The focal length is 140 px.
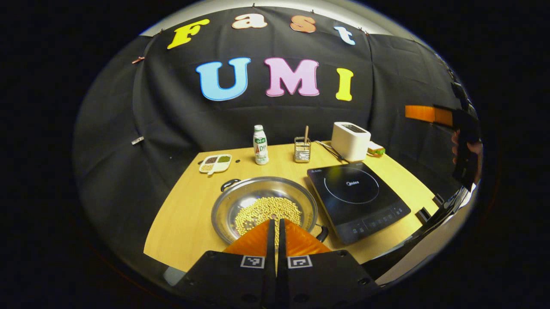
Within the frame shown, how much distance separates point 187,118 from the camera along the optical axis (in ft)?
2.33

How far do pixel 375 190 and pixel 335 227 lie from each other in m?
0.22

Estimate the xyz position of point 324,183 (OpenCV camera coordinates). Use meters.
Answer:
(0.168, 0.101, 0.432)

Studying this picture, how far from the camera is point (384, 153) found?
0.65 meters

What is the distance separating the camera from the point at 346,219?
28.9 centimetres

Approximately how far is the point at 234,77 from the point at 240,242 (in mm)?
866

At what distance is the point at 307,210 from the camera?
1.136ft

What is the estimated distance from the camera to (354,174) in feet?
1.47

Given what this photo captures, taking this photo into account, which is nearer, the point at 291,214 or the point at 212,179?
the point at 291,214

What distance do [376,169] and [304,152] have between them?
14.63 inches

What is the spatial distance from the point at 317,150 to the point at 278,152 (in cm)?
22.9

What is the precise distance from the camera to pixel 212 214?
0.986ft

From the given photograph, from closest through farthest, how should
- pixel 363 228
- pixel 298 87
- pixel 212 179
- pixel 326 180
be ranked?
pixel 363 228 → pixel 326 180 → pixel 212 179 → pixel 298 87

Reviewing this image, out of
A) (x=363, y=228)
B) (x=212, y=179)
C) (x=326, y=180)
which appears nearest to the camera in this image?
(x=363, y=228)

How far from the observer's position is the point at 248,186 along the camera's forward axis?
1.333 ft

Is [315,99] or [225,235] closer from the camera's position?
[225,235]

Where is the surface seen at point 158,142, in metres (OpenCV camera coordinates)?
(-0.806, -0.109, 0.702)

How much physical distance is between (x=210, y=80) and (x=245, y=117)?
0.36 m

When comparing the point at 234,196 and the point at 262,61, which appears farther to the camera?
the point at 262,61

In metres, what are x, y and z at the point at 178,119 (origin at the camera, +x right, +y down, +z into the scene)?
(-0.614, -0.270, 0.689)

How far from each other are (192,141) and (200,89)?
0.39 m

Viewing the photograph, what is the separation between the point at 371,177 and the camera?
417 millimetres

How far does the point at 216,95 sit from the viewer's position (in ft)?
2.28
